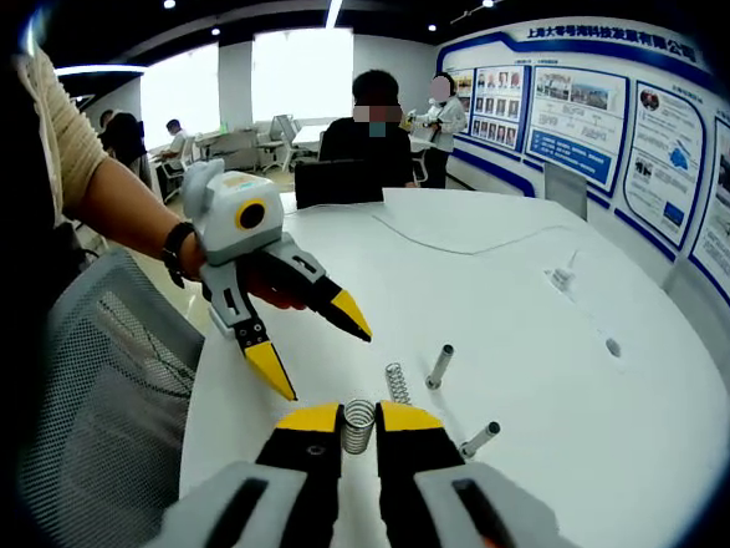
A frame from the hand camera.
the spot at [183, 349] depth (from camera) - 25.4 cm
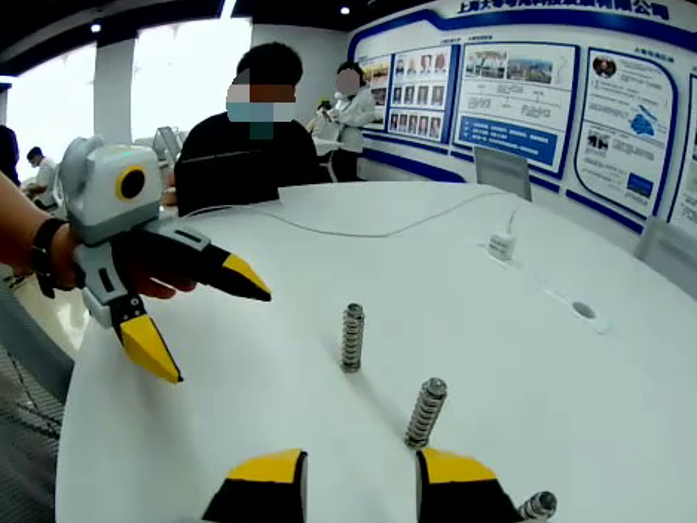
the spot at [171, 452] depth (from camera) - 15.5 cm
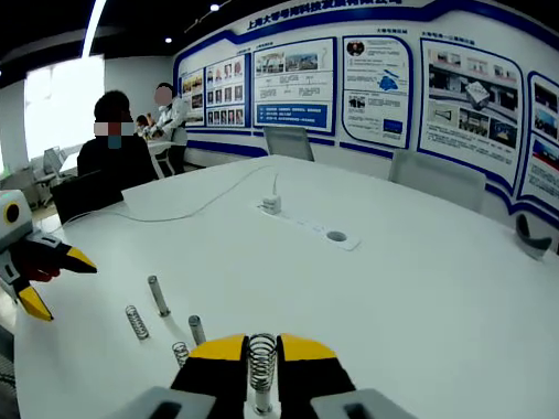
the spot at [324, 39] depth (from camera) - 188.7 cm
